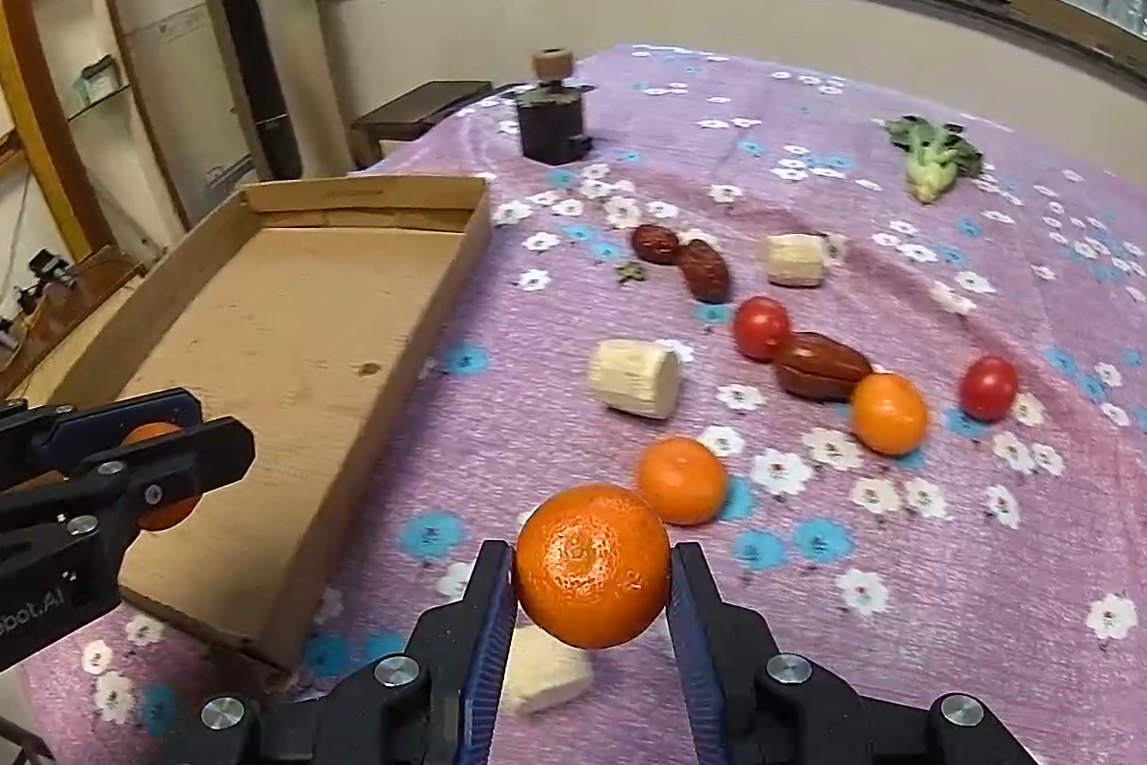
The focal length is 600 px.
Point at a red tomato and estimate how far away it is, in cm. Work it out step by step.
Location: (761, 322)
Edges: (741, 353), (776, 300)
Size in pixels = √((776 − 741)² + (353 − 300)²) = 64 px
True size ≈ 3.1 cm
Depth = focal length × true size / size in pixels = 600 × 3.1 / 64 = 29.1 cm
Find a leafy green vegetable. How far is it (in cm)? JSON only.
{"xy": [943, 158], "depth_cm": 40.2}
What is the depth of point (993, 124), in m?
0.531
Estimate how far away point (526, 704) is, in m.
0.158
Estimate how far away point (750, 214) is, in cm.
35.6
